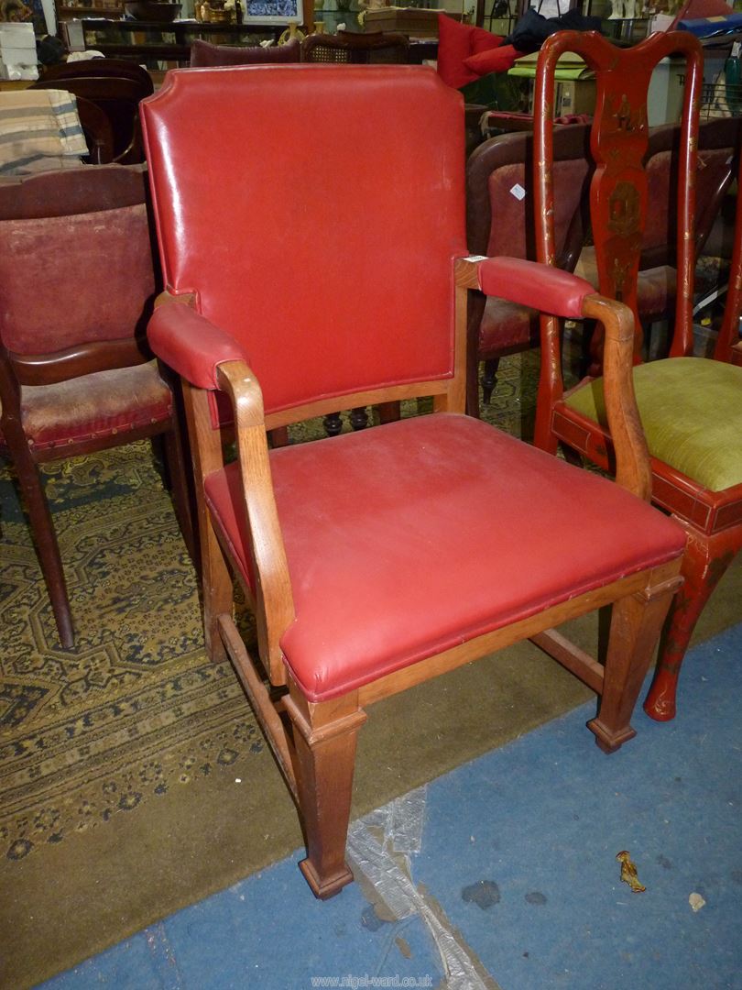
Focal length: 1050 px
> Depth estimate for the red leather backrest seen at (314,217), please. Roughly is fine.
about 182 centimeters
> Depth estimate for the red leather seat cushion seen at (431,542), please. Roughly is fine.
about 163 centimeters
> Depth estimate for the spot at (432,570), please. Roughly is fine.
about 158 centimeters
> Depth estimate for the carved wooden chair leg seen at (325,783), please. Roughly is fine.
about 160 centimeters
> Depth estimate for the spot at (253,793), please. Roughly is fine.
about 196 centimeters
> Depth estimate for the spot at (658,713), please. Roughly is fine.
about 210 centimeters
